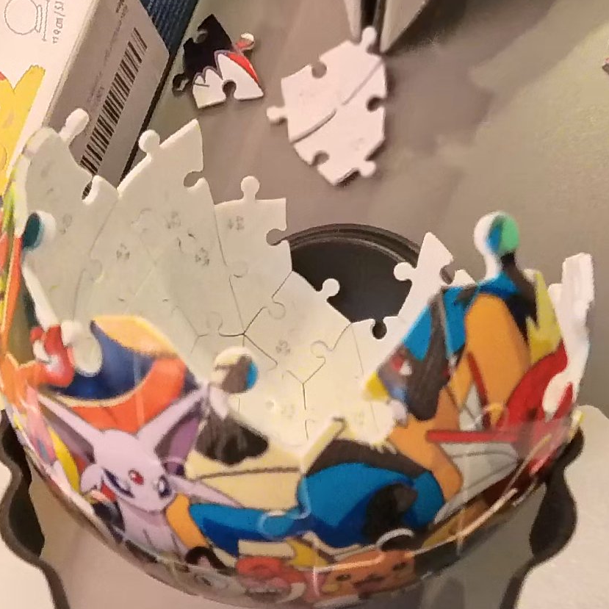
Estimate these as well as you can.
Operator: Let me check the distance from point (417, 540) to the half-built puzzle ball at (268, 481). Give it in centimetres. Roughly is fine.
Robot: 3 centimetres
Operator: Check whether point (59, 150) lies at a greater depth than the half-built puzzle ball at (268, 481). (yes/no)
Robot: yes
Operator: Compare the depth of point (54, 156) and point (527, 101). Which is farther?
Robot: point (527, 101)
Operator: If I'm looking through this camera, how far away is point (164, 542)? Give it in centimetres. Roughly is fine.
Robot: 8 centimetres
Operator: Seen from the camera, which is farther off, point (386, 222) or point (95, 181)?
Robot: point (386, 222)
